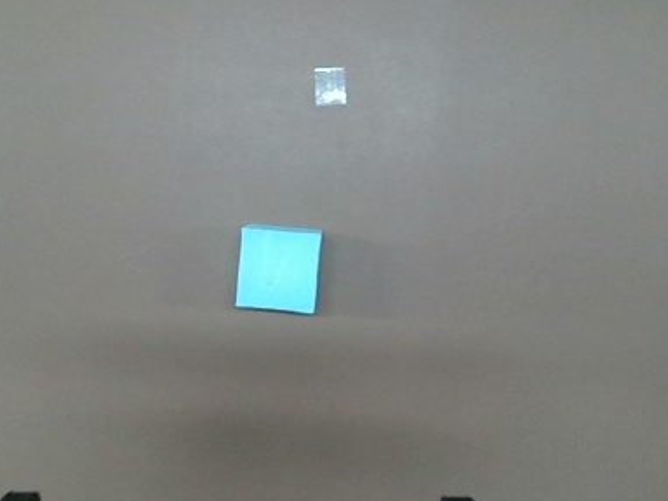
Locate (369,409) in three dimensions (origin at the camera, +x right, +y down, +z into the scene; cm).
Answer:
(2.9, 13.4, 56.9)

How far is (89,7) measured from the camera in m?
0.531

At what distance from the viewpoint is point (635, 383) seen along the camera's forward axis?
57.2 centimetres

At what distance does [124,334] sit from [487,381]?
0.307m

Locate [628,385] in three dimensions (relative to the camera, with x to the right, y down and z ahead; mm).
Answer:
(242, 111, 572)

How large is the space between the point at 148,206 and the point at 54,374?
0.167m

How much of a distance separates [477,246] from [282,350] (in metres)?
0.182

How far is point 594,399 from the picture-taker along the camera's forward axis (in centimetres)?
57.2

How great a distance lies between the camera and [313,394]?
56.7cm

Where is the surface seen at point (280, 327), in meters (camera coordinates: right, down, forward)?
(-0.045, 0.065, 0.561)

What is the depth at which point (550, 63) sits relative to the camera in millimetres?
546

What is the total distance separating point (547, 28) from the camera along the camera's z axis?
54.3 cm

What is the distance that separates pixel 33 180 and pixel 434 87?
1.103ft

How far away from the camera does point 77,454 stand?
566 millimetres

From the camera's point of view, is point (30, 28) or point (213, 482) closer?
point (30, 28)

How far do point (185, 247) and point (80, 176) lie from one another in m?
0.105

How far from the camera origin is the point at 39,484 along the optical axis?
567mm

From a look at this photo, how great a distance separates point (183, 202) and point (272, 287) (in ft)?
0.353

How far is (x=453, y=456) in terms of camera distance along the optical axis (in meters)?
0.574
